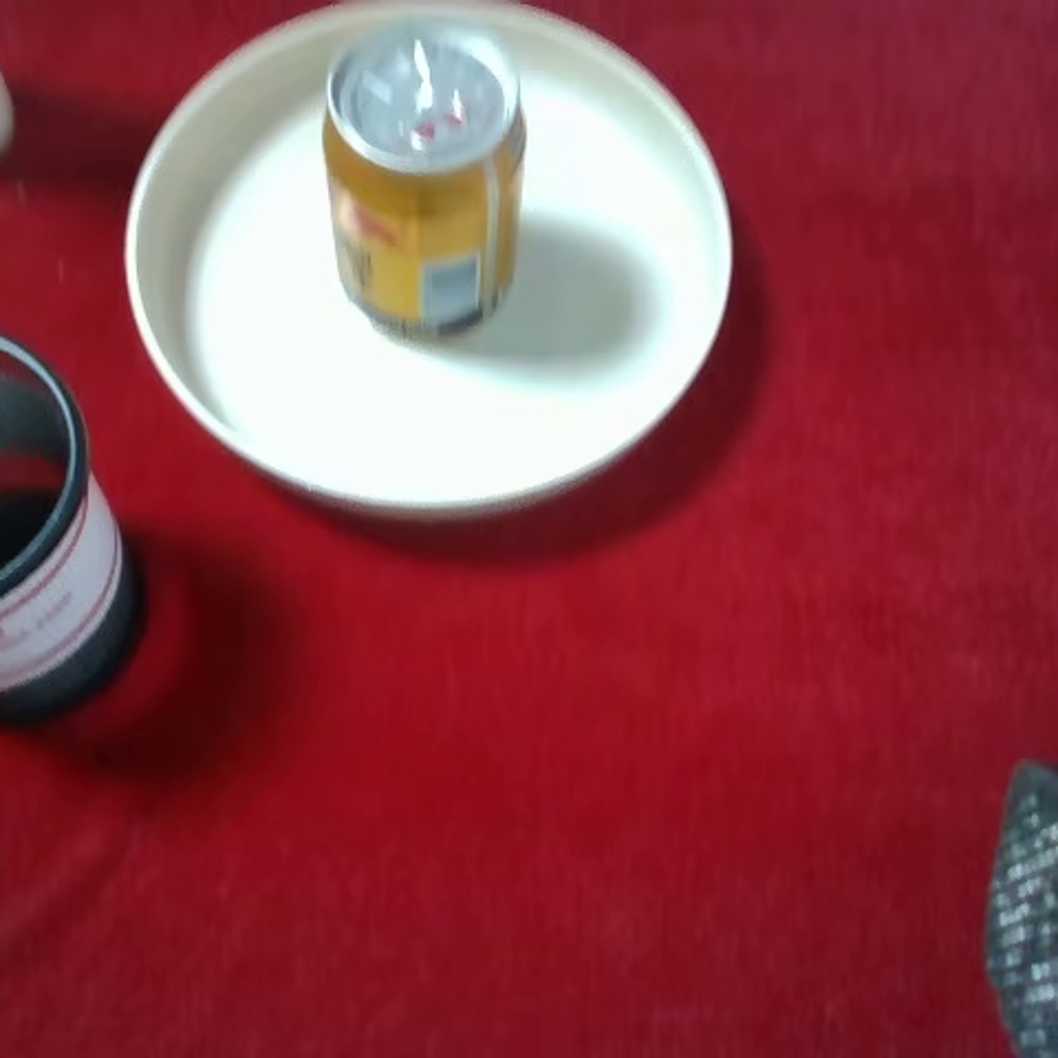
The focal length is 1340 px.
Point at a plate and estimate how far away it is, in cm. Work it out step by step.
Pixel: (488, 419)
Endpoints: (126, 258), (730, 258)
Apparent size = 730 - 126 = 604 px
Real size ≈ 20.8 cm
Distance = focal length * real size / apparent size = 1340 * 20.8 / 604 = 46.1 cm
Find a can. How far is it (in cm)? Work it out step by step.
Pixel: (424, 120)
Endpoints: (329, 179), (521, 179)
Apparent size = 521 - 329 = 192 px
Real size ≈ 6.1 cm
Distance = focal length * real size / apparent size = 1340 * 6.1 / 192 = 42.6 cm
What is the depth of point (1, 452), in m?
0.422
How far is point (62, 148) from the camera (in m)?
0.523
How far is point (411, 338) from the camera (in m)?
0.483
